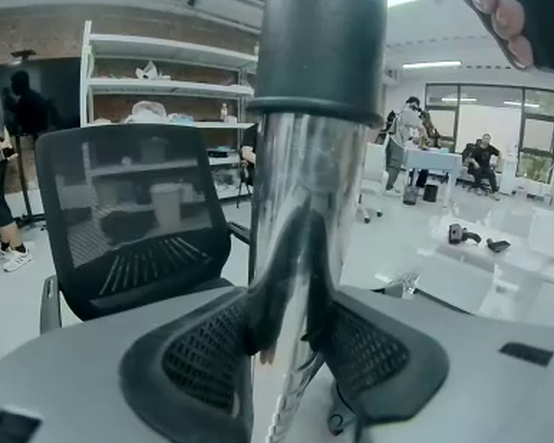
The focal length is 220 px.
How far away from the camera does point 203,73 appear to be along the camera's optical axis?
2480mm

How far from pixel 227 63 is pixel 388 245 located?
2.99m

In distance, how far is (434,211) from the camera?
289.5cm

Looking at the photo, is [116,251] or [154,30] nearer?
[116,251]

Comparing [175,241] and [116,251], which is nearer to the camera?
[116,251]

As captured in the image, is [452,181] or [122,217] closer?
[122,217]

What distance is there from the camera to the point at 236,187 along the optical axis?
9.635 ft

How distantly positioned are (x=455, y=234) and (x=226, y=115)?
8.242 feet

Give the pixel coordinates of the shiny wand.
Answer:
[296, 234]

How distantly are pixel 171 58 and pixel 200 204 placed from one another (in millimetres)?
2614

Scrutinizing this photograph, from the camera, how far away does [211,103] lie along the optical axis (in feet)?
8.95

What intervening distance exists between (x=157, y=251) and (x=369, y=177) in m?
2.65

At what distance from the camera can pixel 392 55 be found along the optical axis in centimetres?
378.3

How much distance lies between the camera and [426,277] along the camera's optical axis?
4.766 feet

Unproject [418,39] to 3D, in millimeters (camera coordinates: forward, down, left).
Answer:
(2897, -3501, -2858)

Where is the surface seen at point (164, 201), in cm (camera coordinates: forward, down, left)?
(59.8, -5.1, 33.0)

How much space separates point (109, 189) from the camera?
49.5cm

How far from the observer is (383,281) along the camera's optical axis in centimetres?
152.4
